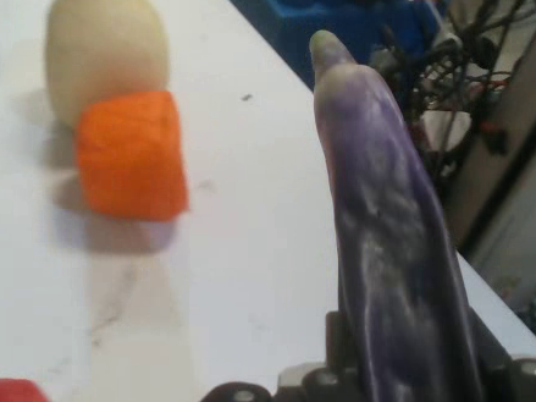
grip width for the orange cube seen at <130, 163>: 5 centimeters
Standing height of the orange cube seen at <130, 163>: 6 centimeters
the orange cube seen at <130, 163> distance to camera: 34 centimeters
